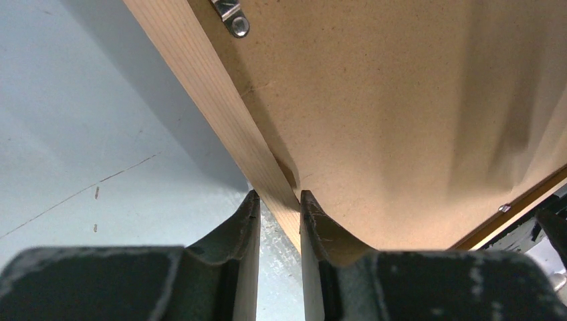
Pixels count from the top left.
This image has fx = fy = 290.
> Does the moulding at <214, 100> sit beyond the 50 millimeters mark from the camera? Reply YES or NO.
YES
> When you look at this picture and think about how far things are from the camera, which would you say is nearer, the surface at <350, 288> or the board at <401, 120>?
surface at <350, 288>
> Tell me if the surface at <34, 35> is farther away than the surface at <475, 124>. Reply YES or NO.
NO
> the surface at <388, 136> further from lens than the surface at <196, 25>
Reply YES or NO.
YES
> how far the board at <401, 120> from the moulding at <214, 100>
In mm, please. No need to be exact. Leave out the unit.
114
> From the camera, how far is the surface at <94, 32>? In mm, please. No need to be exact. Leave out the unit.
93
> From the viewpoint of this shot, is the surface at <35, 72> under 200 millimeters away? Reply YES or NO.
YES
